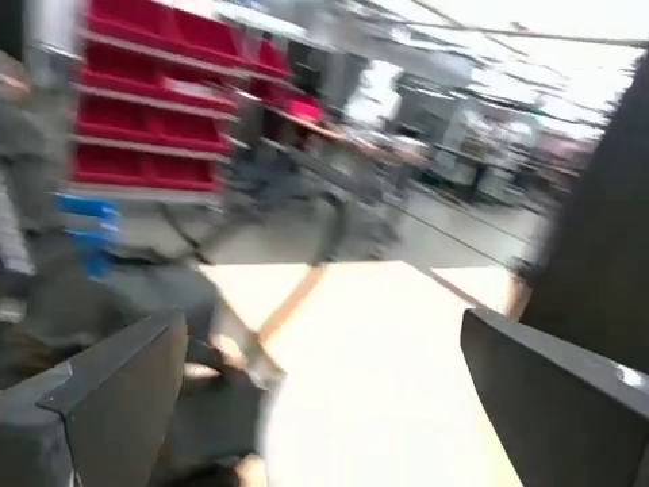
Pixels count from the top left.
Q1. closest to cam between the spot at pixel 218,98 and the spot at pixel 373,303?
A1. The spot at pixel 373,303.

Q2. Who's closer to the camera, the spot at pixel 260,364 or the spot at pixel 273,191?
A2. The spot at pixel 260,364.

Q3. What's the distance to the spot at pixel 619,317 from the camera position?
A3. 3.5 feet.

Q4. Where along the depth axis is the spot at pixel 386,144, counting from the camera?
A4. 11.2 feet.

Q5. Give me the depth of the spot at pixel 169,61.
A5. 10.1 feet.

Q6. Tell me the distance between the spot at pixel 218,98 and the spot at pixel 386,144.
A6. 4.4 feet.

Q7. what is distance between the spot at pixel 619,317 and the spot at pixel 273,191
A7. 10.0 feet.

